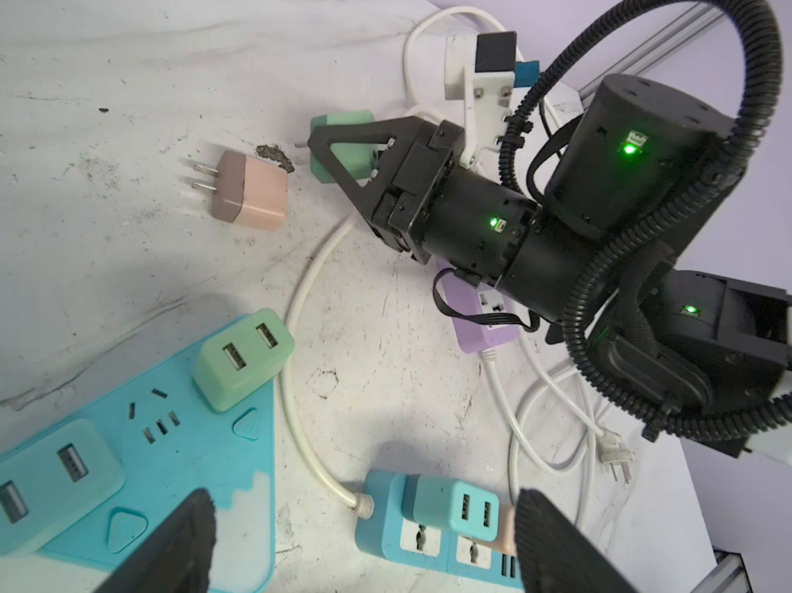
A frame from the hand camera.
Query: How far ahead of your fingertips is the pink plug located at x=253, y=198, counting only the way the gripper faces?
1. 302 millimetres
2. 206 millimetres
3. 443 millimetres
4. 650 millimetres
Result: 2. 206 millimetres
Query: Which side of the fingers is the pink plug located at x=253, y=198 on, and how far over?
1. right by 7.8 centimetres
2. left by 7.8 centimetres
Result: 2. left by 7.8 centimetres
